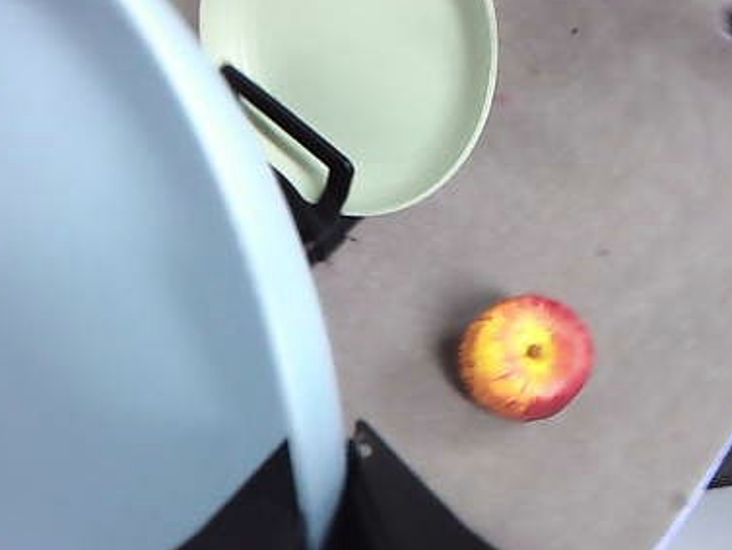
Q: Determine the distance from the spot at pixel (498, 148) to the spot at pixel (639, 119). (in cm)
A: approximately 10.8 cm
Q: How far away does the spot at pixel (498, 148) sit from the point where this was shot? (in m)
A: approximately 0.610 m
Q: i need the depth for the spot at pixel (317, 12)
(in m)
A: approximately 0.523 m
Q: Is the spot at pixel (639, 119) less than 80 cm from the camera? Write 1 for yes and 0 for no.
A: 1
